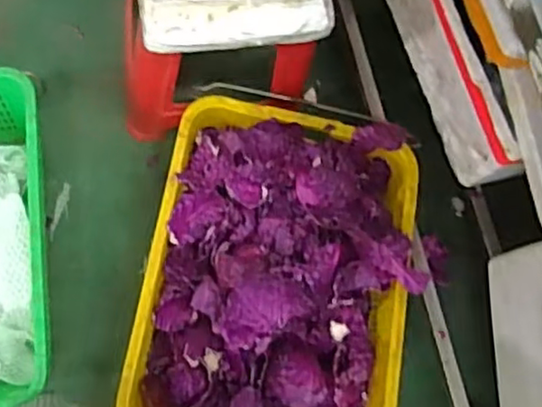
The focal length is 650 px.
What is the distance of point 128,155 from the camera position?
4.487 ft

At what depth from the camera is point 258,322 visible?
1065mm

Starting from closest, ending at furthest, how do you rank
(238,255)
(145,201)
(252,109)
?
(238,255) → (252,109) → (145,201)

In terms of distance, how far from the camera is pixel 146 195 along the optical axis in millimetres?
1401

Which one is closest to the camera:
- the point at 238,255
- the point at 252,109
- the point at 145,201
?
the point at 238,255

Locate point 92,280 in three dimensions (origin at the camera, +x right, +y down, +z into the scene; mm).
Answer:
(-367, 154, 1315)

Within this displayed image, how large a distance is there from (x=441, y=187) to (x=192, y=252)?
0.57 meters

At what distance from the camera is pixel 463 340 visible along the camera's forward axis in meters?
1.38

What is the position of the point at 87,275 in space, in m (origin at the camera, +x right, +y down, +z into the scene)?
(-0.375, 0.145, 1.310)

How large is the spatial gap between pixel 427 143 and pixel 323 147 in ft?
1.18

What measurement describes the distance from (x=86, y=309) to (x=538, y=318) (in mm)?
799

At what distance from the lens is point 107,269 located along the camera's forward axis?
133.9 centimetres

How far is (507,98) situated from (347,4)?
40.1cm

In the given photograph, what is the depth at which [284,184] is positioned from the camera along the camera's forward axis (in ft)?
3.61

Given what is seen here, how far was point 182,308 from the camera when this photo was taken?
3.706 ft

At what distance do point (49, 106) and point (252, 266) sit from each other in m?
0.60

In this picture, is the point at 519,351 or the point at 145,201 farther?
the point at 145,201

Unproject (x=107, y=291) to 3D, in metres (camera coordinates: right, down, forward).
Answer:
(-0.340, 0.177, 1.338)

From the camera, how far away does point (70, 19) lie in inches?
55.85

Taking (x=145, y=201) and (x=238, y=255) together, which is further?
(x=145, y=201)

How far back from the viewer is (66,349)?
1.29 m

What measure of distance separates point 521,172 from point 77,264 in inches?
32.41
